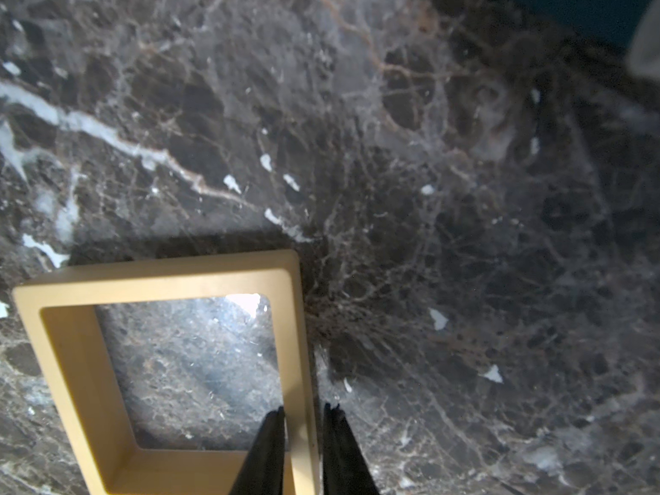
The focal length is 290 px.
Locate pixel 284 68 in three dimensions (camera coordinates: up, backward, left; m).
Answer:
(0.047, -0.082, 0.013)

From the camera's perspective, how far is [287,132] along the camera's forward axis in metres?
0.086

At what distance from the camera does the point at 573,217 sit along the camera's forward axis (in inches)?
3.65

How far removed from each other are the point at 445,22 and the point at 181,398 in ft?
0.485

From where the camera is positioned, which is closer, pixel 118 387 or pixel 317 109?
pixel 317 109

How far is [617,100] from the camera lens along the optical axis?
0.280ft

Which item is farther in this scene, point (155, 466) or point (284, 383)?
point (155, 466)

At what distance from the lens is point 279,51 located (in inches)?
3.20

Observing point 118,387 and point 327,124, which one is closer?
point 327,124

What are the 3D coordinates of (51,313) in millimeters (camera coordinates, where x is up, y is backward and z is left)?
(-20, -83, 91)

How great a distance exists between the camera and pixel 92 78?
0.082m

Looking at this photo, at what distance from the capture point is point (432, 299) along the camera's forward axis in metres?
0.099

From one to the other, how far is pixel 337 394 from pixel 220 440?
0.182ft

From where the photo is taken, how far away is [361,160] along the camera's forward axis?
88mm

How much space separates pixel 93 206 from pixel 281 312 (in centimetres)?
7.5

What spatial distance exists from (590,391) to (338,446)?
9.3cm

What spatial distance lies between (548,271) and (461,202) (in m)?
0.035

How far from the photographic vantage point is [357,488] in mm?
61

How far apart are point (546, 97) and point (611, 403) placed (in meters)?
0.098

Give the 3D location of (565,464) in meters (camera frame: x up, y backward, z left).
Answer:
(-0.076, -0.115, -0.087)

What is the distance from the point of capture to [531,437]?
112 mm
